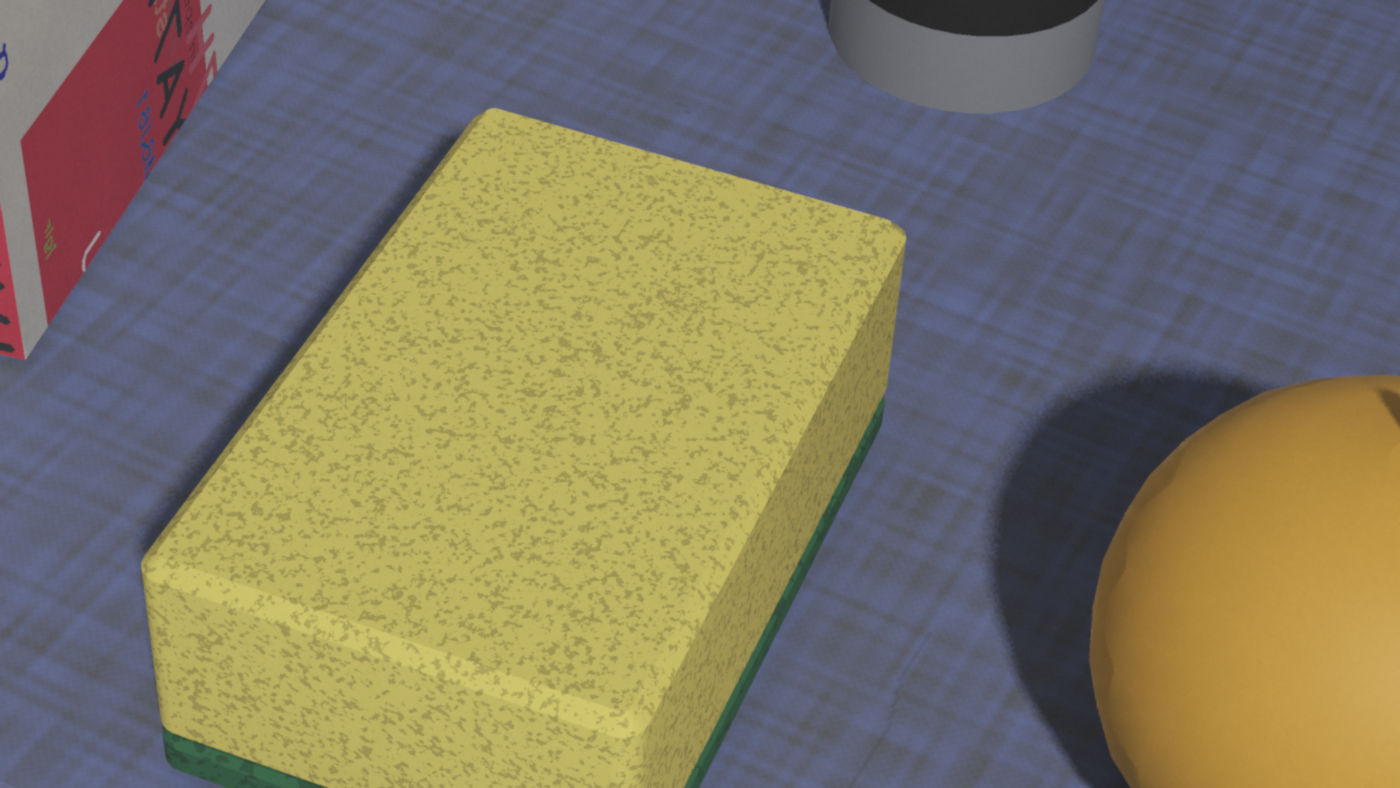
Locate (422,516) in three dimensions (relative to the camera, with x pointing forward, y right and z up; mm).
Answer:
(322, -32, -14)

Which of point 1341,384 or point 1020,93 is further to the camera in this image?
point 1020,93

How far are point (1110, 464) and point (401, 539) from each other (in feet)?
0.372

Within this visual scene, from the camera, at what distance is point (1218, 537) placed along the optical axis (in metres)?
0.304

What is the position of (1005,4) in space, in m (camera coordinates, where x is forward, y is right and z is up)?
(0.429, 0.047, 0.060)

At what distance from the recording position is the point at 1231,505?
30.6cm

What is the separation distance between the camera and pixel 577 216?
1.190ft

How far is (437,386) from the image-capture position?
338 mm

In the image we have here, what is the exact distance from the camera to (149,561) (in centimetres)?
31.6

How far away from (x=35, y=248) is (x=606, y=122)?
0.313 feet

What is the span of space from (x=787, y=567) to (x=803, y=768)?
0.084 feet

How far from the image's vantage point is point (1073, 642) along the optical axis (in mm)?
362

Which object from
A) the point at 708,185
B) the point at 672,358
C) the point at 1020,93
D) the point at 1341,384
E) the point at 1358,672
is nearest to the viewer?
the point at 1358,672

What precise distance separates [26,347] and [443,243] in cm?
7.0

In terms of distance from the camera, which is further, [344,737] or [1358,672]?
[344,737]

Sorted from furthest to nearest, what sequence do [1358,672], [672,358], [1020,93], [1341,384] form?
[1020,93] → [672,358] → [1341,384] → [1358,672]

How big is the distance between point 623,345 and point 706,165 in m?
0.091

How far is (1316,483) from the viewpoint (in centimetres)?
30.3

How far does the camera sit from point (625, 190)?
367 millimetres

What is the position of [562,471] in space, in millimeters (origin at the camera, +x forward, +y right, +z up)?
(329, -16, -9)

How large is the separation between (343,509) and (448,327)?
33 millimetres

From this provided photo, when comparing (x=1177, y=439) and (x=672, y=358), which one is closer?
(x=672, y=358)

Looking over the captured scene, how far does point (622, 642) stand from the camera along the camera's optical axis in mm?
310
